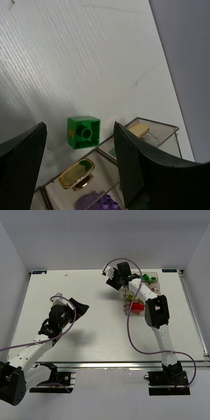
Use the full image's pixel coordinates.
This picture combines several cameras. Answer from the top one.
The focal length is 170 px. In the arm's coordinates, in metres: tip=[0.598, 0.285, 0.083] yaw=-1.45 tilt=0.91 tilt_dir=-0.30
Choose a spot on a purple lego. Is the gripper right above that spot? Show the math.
Purple lego: at (98, 202)
Spot straight below the gripper: (59, 117)
Gap right in the image ~ 0.044 m
Gap up in the image ~ -0.108 m
Image right, in the arm's axes = (cos(yaw), sin(yaw)) = (cos(-1.45), sin(-1.45)) = (0.121, -0.993)
Image up, in the arm's axes = (-sin(yaw), cos(yaw)) = (0.993, 0.121)
Move = gap right * image right + gap up * image up = 0.044 * (0.121, -0.993) + (-0.108) * (0.993, 0.121) = (-0.102, -0.057) m
Target = tip + move = (0.598, 0.285) + (-0.102, -0.057) = (0.496, 0.228) m
Distance to move = sqrt((-0.102)**2 + (-0.057)**2) = 0.117 m
Lined up (within 0.02 m)? 0.117 >= 0.02, so no
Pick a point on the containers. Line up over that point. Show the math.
Containers: at (165, 132)
Spot straight below the gripper: (59, 117)
Gap right in the image ~ 0.104 m
Gap up in the image ~ -0.015 m
Image right, in the arm's axes = (cos(yaw), sin(yaw)) = (cos(-1.45), sin(-1.45)) = (0.121, -0.993)
Image up, in the arm's axes = (-sin(yaw), cos(yaw)) = (0.993, 0.121)
Move = gap right * image right + gap up * image up = 0.104 * (0.121, -0.993) + (-0.015) * (0.993, 0.121) = (-0.002, -0.105) m
Target = tip + move = (0.598, 0.285) + (-0.002, -0.105) = (0.596, 0.180) m
Distance to move = sqrt((-0.002)**2 + (-0.105)**2) = 0.105 m
Already lined up (within 0.02 m)? 0.105 >= 0.02, so no
